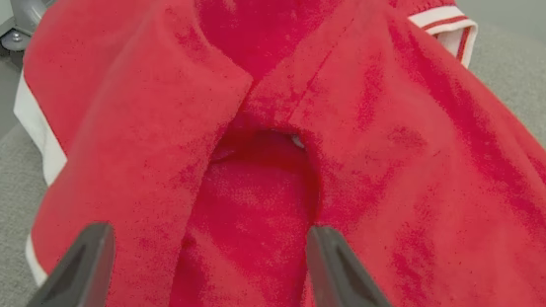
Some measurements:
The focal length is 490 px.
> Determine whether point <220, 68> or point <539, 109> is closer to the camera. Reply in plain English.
Point <220, 68> is the nearer one.
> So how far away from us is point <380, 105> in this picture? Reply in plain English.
It's roughly 6.9 inches from the lens.
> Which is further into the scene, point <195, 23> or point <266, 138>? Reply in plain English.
The farther one is point <266, 138>.
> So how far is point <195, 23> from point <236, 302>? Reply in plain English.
It's about 3.6 inches.
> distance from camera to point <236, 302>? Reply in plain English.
Somewhere near 6.2 inches.
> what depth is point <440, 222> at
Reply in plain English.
Roughly 6.9 inches.
